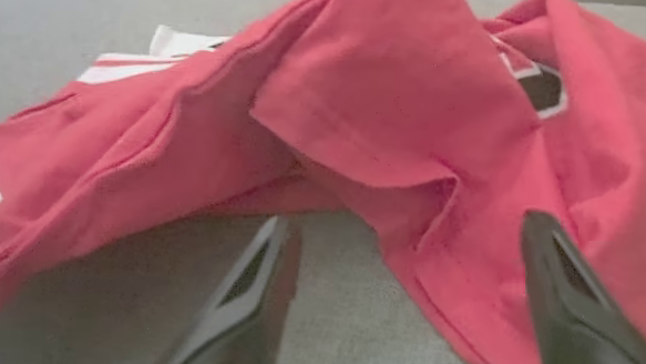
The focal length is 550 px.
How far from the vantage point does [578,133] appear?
0.169 metres

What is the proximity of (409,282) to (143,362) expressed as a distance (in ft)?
0.293

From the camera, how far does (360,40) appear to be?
6.56 inches

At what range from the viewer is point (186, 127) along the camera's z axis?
160 mm

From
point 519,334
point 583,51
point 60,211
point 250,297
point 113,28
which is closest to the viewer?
point 250,297

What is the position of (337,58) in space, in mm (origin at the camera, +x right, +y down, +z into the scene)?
(5, -37, 166)

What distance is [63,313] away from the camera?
0.202 m

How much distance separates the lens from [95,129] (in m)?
0.164

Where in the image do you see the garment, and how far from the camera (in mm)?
[469,110], 179 mm

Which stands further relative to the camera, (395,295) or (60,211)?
(395,295)

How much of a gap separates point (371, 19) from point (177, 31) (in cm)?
22.0

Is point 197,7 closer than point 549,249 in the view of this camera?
No

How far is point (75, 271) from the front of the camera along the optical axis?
214 millimetres

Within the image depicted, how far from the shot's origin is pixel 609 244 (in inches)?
5.51

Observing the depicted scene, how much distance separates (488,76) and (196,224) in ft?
0.409

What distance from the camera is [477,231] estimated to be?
182 mm

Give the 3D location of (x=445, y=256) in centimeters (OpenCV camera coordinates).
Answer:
(4.3, 2.6, 18.5)

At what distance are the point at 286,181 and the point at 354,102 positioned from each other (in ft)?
0.186
